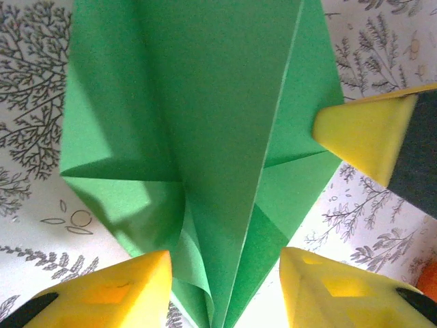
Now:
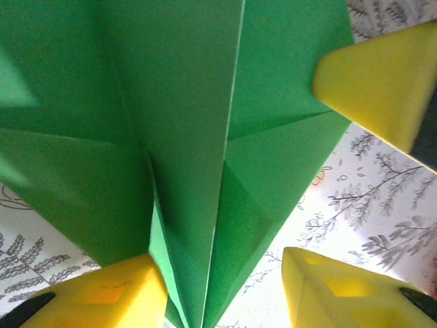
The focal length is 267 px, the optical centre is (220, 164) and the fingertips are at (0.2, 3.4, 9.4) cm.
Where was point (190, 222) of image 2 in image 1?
[220, 242]
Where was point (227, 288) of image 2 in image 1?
[246, 295]
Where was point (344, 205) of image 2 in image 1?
[335, 221]
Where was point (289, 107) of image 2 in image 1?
[295, 147]
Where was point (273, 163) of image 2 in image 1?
[283, 190]
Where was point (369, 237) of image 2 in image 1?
[356, 248]
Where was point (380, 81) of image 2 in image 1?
[364, 135]
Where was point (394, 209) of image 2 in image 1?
[376, 223]
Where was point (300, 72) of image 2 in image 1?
[303, 120]
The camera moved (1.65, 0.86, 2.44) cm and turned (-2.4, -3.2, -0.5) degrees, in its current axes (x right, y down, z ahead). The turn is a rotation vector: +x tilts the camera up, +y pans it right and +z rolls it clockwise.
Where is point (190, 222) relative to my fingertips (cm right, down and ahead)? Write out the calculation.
Match in image 1: (220, 242)
Lens distortion: small
Without the rotation = (220, 242) rotated by (2.4, 3.2, 0.5) degrees = (234, 230)
Parallax in x = 234 − 190 = 44 px
Pixels from centre = 234 − 220 = 14 px
Depth = (focal length × move right − pixels from centre × move ahead) / parallax = (267 × 1.65 − 14 × 2.44) / 44 = (440.55 − 34.16) / 44 = 406.39 / 44 = 9.2 cm
Right of the camera = (x − centre x) × depth / focal length = (190 − 220) × 9.2 / 267 = -1.0 cm
Down from the camera = (y − centre y) × depth / focal length = (222 − 164) × 9.2 / 267 = 2.0 cm
From the fingertips = (right, down, depth) − fingertips = (-1.0, 2.0, 9.2) − (0.2, 3.4, 9.4) = (-1.2, -1.4, -0.2) cm
Would the fingertips close on that exact spot? maybe
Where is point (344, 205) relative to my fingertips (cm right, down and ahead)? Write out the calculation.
Match in image 1: (335, 221)
Lens distortion: small
Without the rotation = (335, 221) rotated by (2.4, 3.2, 0.5) degrees = (352, 212)
Parallax in x = 352 − 344 = 8 px, too small to triangulate
Estimated depth ≈ 15.3 cm
Right of the camera = (x − centre x) × depth / focal length = (344 − 220) × 15.3 / 267 = 7.1 cm
Down from the camera = (y − centre y) × depth / focal length = (205 − 164) × 15.3 / 267 = 2.3 cm
From the fingertips = (right, down, depth) − fingertips = (7.1, 2.3, 15.3) − (0.2, 3.4, 9.4) = (6.9, -1.1, 5.9) cm
Would the fingertips close on that exact spot? no
